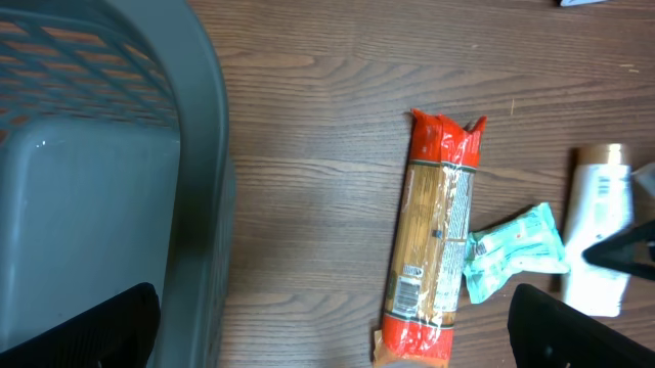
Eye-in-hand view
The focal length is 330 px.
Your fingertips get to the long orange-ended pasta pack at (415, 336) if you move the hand 9.9 centimetres right, 25.0 centimetres down and 19.3 centimetres forward.
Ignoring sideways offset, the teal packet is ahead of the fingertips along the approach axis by 24.6 centimetres.
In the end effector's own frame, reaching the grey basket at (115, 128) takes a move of 23.3 centimetres left, 3.1 centimetres down and 27.9 centimetres forward.
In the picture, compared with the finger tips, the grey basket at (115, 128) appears higher.
